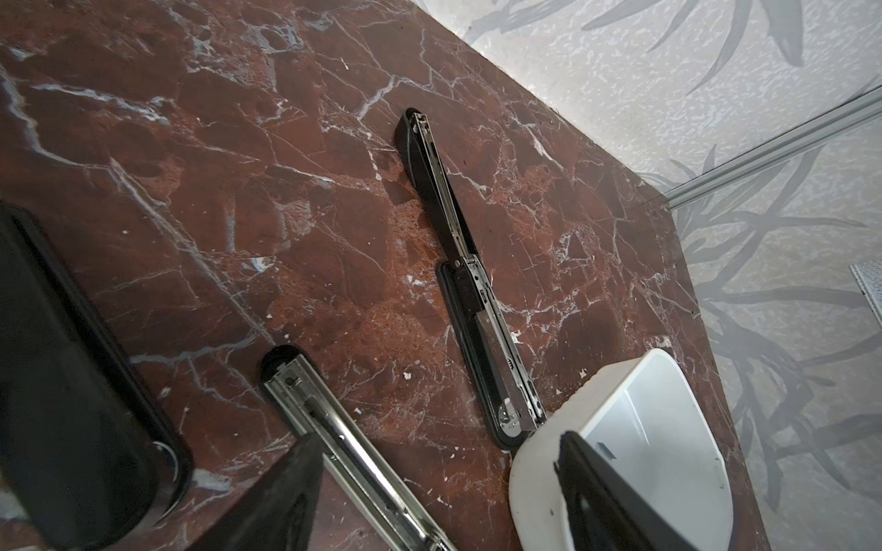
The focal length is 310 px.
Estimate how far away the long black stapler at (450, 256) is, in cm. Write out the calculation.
Physical span ≈ 28.5 cm
Opposite edges: (397, 124), (524, 439)
Span in pixels = √((524 − 397)² + (439 − 124)²) = 340 px
Depth = focal length × physical span ÷ span in pixels = 310 × 28.5 ÷ 340 = 26.0 cm
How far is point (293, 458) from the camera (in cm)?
8.1
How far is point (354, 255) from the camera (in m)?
0.24
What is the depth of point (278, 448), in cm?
17.7
